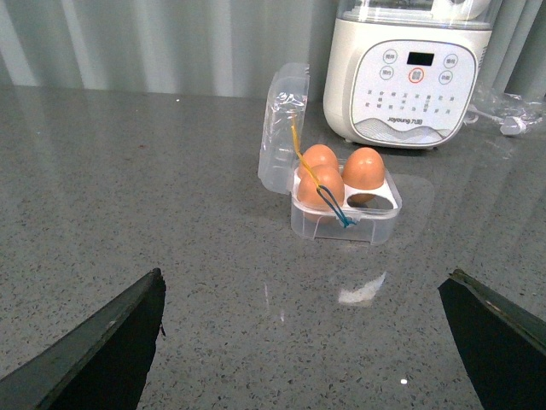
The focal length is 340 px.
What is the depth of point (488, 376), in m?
0.083
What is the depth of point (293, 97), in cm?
24.5
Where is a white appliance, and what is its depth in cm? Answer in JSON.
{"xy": [406, 57], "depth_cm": 41.8}
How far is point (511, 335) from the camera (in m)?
0.075
